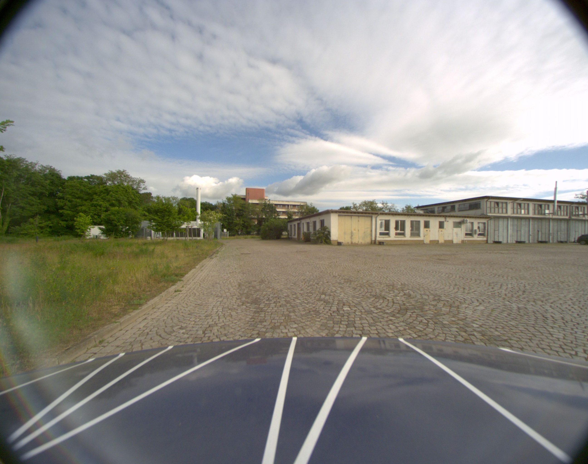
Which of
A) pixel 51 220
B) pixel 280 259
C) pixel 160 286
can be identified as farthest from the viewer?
pixel 51 220

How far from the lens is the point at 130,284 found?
5526 millimetres

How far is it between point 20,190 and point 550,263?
274 feet

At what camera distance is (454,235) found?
1182 inches

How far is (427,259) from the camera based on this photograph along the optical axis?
39.5ft

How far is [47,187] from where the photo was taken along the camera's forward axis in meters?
53.8

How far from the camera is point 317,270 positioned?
9000 mm

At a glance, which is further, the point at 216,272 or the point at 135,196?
the point at 135,196

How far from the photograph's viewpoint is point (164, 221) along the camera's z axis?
702 inches

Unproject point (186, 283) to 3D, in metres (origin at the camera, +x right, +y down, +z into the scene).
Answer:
(-3.67, 1.65, 6.99)

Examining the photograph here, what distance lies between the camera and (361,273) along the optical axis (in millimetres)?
8230

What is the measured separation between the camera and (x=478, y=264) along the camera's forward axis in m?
10.4

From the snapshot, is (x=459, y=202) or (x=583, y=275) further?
(x=459, y=202)

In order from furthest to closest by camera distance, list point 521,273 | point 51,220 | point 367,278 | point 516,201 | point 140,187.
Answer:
1. point 140,187
2. point 51,220
3. point 516,201
4. point 521,273
5. point 367,278

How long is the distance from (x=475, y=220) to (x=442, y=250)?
1723cm

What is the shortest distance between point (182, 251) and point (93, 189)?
5167cm

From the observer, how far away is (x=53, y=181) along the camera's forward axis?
54.8 meters

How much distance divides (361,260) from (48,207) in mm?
73114

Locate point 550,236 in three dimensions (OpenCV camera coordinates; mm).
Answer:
(44680, 360, 36119)

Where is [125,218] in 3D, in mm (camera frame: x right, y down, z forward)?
(-25915, -2438, 31551)

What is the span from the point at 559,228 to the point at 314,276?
55025 millimetres

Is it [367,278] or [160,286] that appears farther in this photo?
[367,278]

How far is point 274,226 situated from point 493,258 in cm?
3377
